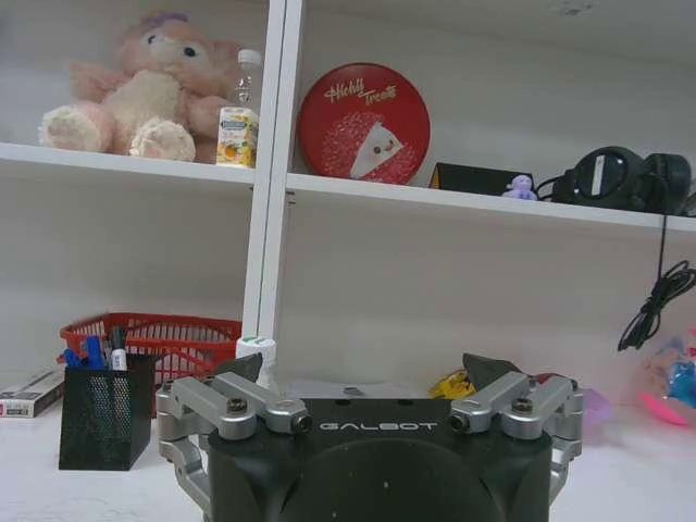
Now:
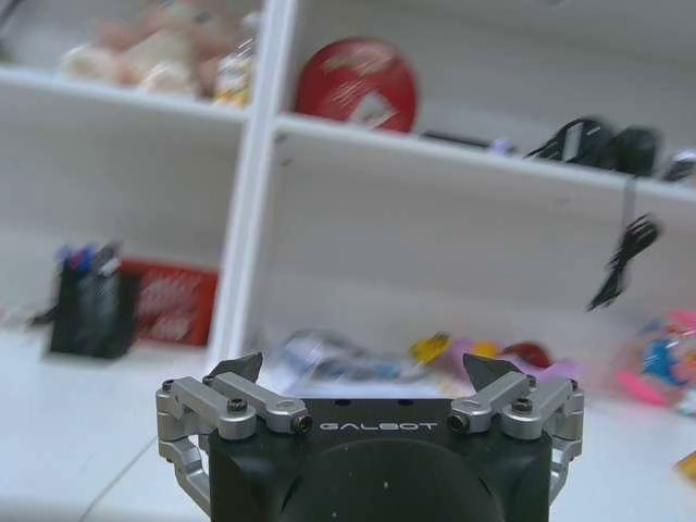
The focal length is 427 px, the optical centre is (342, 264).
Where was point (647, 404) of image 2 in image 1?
[673, 428]
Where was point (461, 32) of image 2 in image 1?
[467, 46]
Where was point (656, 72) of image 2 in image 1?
[670, 78]
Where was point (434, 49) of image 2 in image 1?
[439, 67]
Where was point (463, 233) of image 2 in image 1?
[479, 261]
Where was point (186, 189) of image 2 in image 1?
[185, 235]
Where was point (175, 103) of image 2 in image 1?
[174, 169]
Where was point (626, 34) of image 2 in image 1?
[642, 42]
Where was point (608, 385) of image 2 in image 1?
[628, 403]
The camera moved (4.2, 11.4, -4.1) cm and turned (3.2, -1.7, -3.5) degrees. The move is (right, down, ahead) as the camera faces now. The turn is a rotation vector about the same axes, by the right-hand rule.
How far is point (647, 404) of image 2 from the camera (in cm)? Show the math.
Same point in image 1: (673, 428)
Lens distortion: small
Without the rotation = (673, 428) rotated by (-3.2, 1.7, 3.5) degrees = (691, 482)
Parallax in y = 482 − 404 = 78 px
Pixels from centre = 482 − 264 = 218 px
Depth = (focal length × move down − pixels from centre × move ahead) / parallax = (427 × 11.4 − 218 × (-4.1)) / 78 = (4867.8 − (-893.8)) / 78 = 5761.6 / 78 = 73.9 cm
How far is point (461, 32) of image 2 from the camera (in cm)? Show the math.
Same point in image 1: (467, 46)
Lens distortion: small
Without the rotation = (467, 46) rotated by (-3.2, 1.7, 3.5) degrees = (490, 82)
Parallax in y = 82 − 32 = 50 px
Pixels from centre = 82 − 264 = -182 px
Depth = (focal length × move down − pixels from centre × move ahead) / parallax = (427 × 11.4 − (-182) × (-4.1)) / 50 = (4867.8 − 746.2) / 50 = 4121.6 / 50 = 82.4 cm
